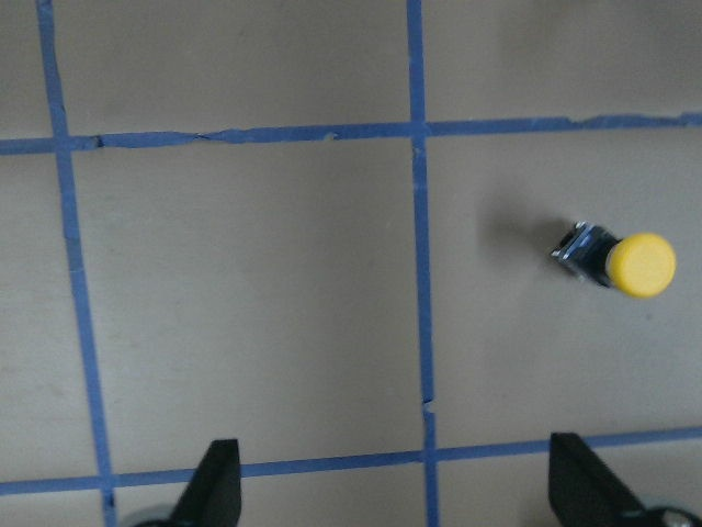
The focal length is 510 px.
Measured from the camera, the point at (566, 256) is 34.7 cm away.
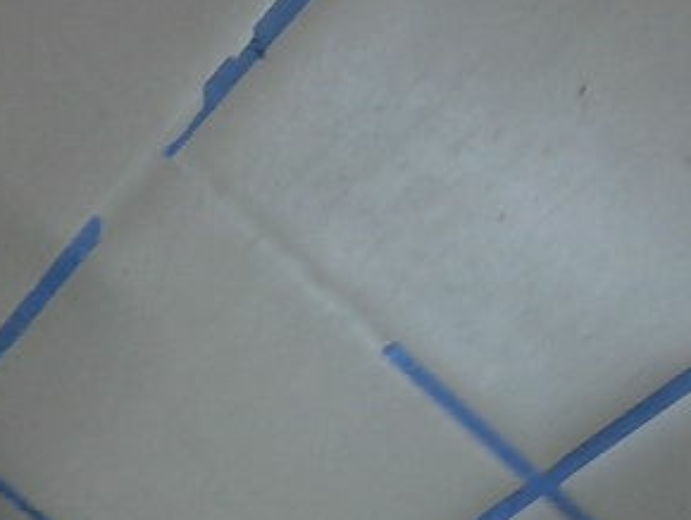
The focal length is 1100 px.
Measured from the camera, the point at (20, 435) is 61.0 cm away.
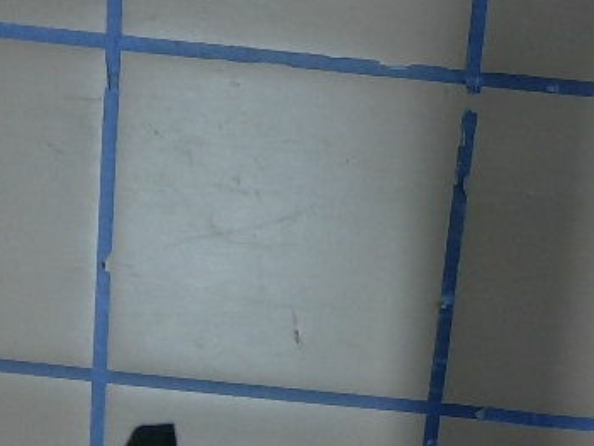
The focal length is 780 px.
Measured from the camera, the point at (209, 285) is 56.4 cm away.
